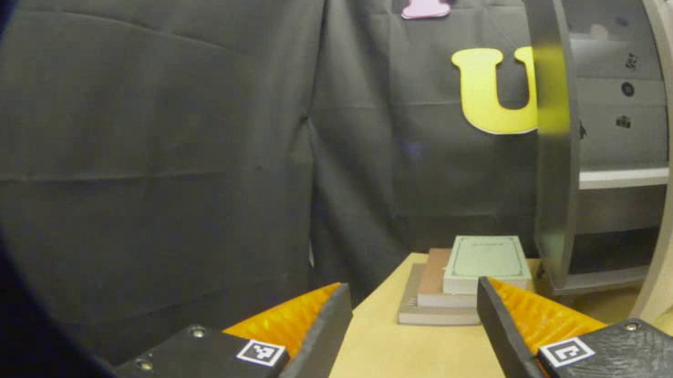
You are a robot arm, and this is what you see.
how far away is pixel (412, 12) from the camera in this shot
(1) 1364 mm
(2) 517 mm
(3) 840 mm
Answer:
(3) 840 mm
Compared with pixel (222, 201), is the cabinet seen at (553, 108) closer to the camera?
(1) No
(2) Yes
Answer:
(2) Yes
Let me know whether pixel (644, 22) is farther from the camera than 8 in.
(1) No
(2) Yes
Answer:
(2) Yes
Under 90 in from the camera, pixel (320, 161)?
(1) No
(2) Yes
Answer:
(2) Yes
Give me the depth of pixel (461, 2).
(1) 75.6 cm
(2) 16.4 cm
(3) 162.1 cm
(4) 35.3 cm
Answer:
(1) 75.6 cm
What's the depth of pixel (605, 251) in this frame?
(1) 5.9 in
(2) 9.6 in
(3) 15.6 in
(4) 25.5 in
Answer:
(3) 15.6 in
